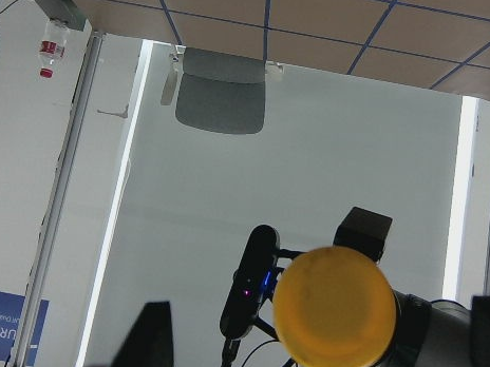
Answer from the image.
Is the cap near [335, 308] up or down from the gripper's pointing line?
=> It's down.
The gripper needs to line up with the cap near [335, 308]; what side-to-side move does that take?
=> I'd say 0.4 inches right.
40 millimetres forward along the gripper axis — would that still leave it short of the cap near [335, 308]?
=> yes
